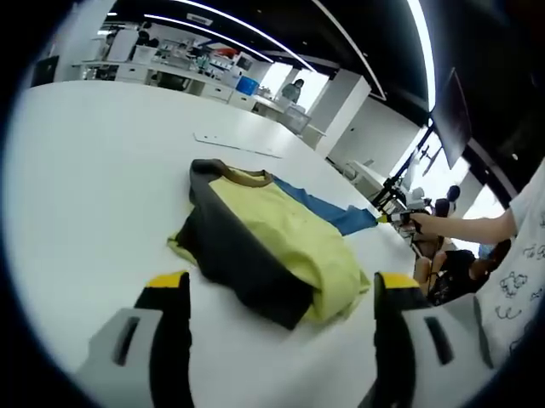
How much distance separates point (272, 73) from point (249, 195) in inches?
297.79

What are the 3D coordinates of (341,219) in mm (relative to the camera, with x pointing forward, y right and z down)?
(447, 157, 52)

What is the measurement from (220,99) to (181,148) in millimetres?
2119

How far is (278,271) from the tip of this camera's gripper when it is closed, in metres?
0.042

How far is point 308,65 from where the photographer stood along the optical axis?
15.536 feet

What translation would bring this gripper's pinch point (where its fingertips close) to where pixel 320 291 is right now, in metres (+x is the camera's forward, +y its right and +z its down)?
(0.030, 0.041, 0.038)

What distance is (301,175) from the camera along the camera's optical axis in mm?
563

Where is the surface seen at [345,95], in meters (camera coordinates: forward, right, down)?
(3.708, 1.606, -2.580)

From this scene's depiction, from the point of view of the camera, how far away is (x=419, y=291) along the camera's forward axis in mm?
68

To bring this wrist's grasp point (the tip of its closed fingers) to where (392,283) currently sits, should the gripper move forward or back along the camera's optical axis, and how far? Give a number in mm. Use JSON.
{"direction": "back", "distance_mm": 40}

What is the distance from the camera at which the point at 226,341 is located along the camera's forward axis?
0.121 m

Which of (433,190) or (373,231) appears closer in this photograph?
(373,231)

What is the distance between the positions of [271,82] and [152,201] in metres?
7.395

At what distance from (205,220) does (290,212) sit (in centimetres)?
19.1

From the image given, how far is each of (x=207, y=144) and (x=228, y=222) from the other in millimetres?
286

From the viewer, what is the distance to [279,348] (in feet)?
0.448

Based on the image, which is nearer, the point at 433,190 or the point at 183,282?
the point at 183,282

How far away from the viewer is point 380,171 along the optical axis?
14.284 feet

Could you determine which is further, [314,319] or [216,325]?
[314,319]

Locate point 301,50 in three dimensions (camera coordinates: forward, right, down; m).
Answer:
(3.963, 0.638, -4.459)

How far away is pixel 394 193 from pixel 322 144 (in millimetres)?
3794

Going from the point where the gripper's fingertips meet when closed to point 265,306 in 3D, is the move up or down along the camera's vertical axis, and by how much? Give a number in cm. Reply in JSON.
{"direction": "down", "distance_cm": 5.6}

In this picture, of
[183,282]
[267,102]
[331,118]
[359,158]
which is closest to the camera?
[183,282]

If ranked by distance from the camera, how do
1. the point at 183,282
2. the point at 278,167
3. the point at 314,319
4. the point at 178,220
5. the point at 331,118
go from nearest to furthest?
1. the point at 183,282
2. the point at 314,319
3. the point at 178,220
4. the point at 278,167
5. the point at 331,118

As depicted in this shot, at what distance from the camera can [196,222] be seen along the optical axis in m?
0.181

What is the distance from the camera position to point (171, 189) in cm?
23.1

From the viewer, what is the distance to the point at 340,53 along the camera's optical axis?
10.064ft
